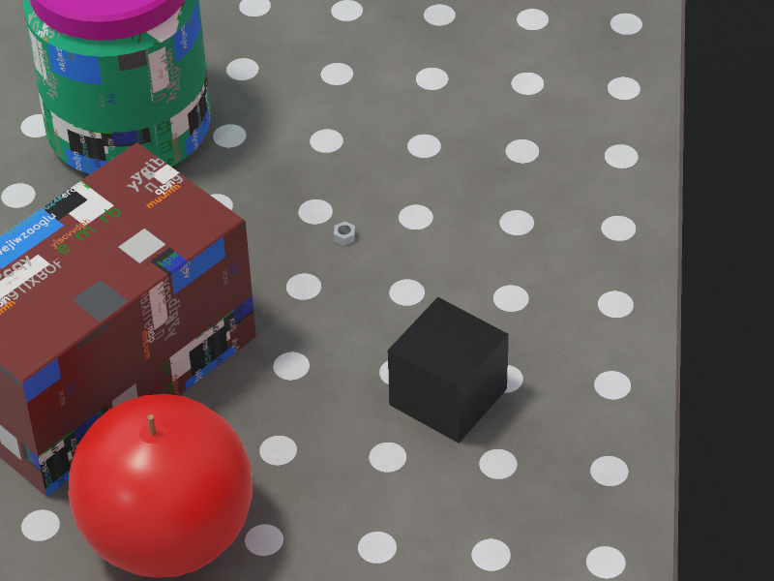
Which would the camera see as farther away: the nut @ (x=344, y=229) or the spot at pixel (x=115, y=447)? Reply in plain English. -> The nut @ (x=344, y=229) is farther.
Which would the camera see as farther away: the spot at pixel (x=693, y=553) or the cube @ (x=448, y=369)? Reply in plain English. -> The spot at pixel (x=693, y=553) is farther.
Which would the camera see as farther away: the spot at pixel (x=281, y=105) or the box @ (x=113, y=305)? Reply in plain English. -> The spot at pixel (x=281, y=105) is farther.
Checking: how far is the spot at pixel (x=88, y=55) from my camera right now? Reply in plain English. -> It's roughly 41.9 in from the lens.
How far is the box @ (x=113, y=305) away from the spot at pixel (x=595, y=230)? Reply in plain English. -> They're about 9.8 in apart.
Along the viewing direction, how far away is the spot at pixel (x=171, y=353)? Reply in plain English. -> Around 40.0 in.
